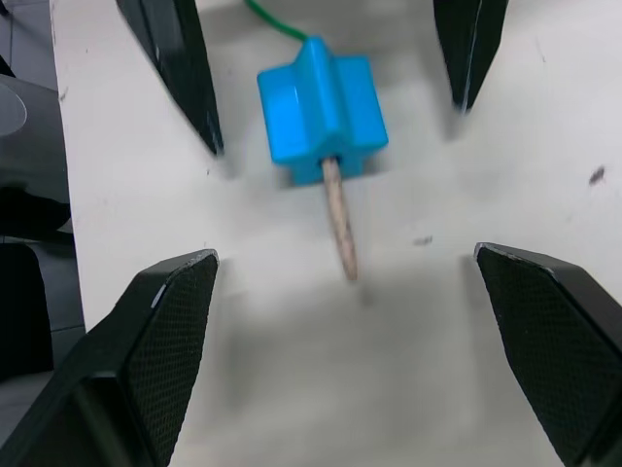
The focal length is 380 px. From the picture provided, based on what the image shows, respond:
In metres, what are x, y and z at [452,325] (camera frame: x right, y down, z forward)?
(0.039, 0.027, 0.105)

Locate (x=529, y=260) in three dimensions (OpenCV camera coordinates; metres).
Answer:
(0.046, 0.006, 0.080)

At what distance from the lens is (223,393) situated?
3.93 inches

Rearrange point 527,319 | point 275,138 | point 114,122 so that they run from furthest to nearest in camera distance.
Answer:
1. point 114,122
2. point 275,138
3. point 527,319

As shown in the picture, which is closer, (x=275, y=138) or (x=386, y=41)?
(x=275, y=138)

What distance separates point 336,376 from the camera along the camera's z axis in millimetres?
102

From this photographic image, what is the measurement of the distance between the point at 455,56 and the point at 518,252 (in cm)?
6.0

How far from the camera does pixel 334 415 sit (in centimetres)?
9.9

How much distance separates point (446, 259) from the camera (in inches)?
4.37

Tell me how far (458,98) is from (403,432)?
0.09 m

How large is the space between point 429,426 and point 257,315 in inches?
2.11

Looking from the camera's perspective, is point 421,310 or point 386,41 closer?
point 421,310

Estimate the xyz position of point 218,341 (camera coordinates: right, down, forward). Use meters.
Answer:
(-0.025, 0.031, 0.104)

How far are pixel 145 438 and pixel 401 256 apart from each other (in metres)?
0.08

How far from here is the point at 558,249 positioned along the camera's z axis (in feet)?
0.37

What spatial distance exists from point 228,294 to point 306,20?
3.97 inches

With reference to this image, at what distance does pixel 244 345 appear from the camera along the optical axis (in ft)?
0.34

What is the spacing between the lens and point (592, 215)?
11.5 centimetres

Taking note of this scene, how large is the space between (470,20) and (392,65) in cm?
3.4

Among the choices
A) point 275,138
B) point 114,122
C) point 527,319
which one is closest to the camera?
point 527,319

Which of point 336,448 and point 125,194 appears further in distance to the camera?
point 125,194

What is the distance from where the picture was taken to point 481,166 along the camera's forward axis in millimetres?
120

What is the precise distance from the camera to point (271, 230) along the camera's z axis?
0.374 feet
